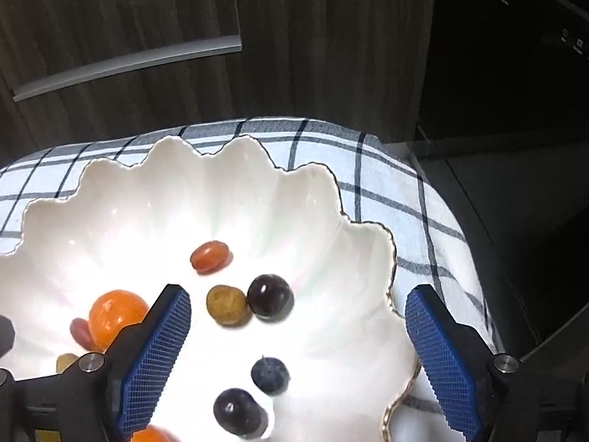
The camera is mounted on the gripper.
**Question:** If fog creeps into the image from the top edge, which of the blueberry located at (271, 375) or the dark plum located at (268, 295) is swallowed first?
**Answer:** the dark plum

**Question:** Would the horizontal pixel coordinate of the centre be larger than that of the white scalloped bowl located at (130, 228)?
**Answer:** yes

